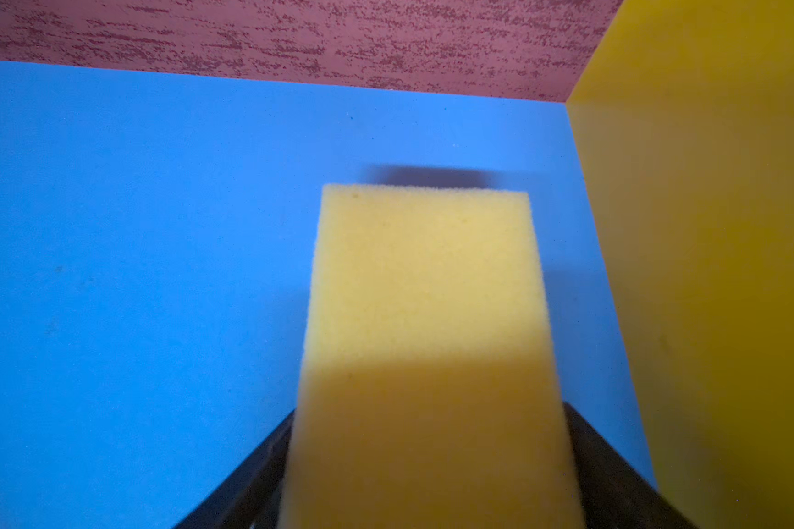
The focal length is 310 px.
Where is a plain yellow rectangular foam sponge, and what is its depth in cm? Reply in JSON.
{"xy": [413, 256], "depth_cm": 9.2}
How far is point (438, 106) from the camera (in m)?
0.160
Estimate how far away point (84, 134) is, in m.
0.136
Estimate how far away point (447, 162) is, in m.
0.147
